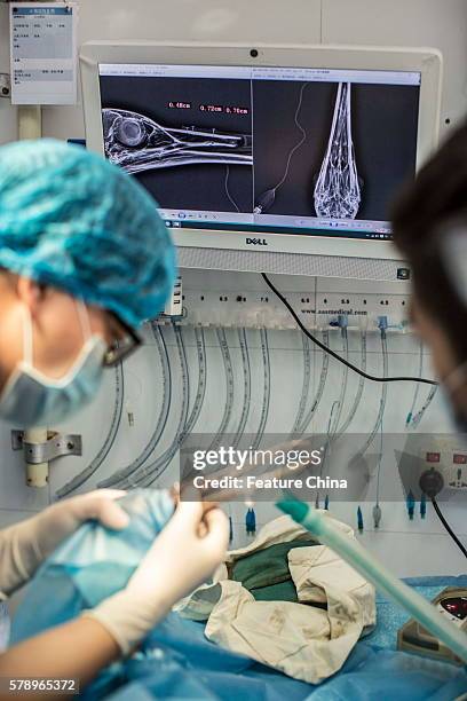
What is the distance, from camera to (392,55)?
1.95 metres

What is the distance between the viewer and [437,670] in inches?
64.6

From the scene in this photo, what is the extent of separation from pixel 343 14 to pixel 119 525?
65.1 inches

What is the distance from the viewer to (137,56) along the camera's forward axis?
2.05 meters

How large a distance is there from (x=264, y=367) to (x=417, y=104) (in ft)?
2.88

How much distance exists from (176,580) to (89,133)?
138cm

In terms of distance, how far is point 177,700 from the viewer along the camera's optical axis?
1.18 m

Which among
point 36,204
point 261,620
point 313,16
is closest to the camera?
point 36,204

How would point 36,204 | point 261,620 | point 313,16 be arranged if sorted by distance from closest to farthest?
point 36,204 → point 261,620 → point 313,16

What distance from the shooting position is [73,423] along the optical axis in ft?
8.39

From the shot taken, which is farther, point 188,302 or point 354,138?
point 188,302

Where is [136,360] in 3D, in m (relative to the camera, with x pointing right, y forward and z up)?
(-0.29, 2.49, -0.03)

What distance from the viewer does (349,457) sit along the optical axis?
2.45m

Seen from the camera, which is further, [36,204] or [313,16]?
[313,16]

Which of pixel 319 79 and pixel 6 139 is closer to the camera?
pixel 319 79

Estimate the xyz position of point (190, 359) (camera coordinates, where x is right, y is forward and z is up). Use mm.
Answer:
(-130, 2488, -26)

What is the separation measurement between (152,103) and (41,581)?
1.35m

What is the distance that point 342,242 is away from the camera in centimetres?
214

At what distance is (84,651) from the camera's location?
3.49 ft

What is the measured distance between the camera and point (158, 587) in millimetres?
1132

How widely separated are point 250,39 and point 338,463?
1247mm

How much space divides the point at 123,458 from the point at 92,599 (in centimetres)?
144

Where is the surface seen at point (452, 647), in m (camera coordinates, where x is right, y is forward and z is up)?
(0.38, 1.42, -0.51)
